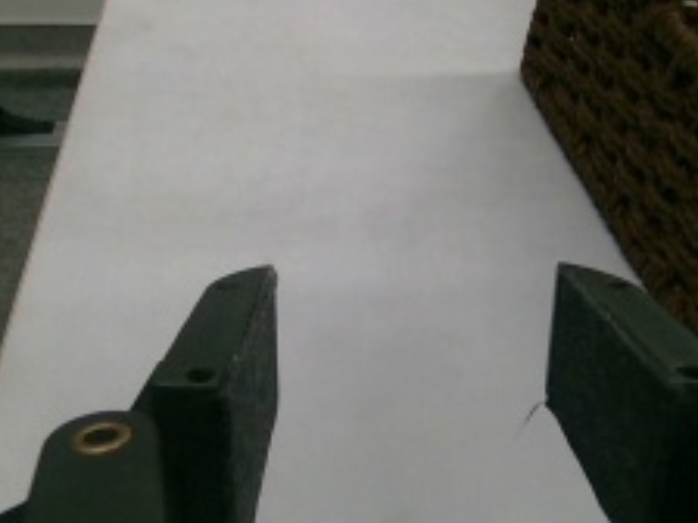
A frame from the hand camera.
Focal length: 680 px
depth of pixel (x=17, y=66) relative to pixel (x=531, y=459), how much more
A) 212.7 cm B) 74.7 cm C) 126.1 cm
C
Distance of pixel (x=624, y=185) from the lens?
A) 52.4 cm B) 5.2 cm C) 24.2 cm D) 11.2 cm
C
what depth is pixel (x=282, y=437) at
A) 35.7 cm B) 4.8 cm C) 18.3 cm D) 9.4 cm
C
ok so pixel (x=185, y=387) and pixel (x=129, y=269), which one is further away from the camera in this shot
A) pixel (x=185, y=387) B) pixel (x=129, y=269)
B
